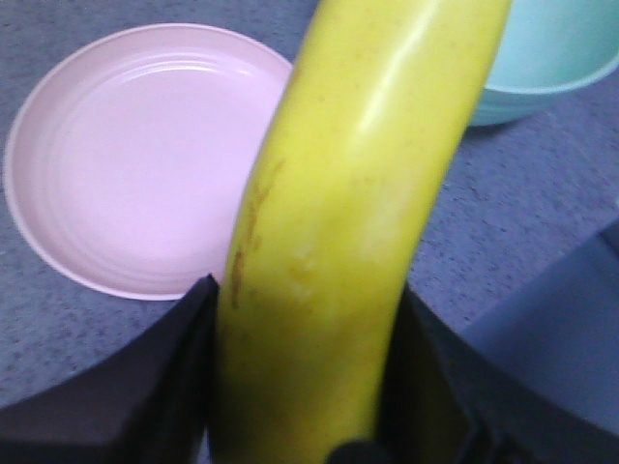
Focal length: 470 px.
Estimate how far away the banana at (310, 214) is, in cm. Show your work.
Real span ≈ 3.6 cm
Edges: (244, 193), (415, 249)
Span in pixels = √((415 - 244)² + (249 - 193)²) = 180 px
Distance from the camera = focal length · real span / span in pixels = 470 · 3.6 / 180 = 9.4 cm
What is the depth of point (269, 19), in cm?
38.6
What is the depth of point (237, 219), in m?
0.10
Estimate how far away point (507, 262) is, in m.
0.33
